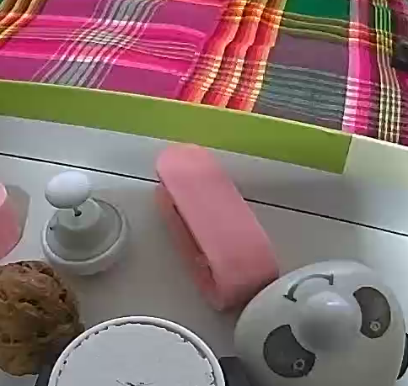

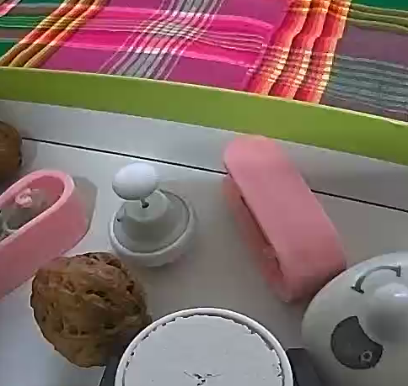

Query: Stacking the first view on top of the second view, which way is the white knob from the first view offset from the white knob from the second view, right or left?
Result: Left
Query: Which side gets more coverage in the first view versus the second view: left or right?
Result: Right
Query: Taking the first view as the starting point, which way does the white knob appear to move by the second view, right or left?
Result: Right
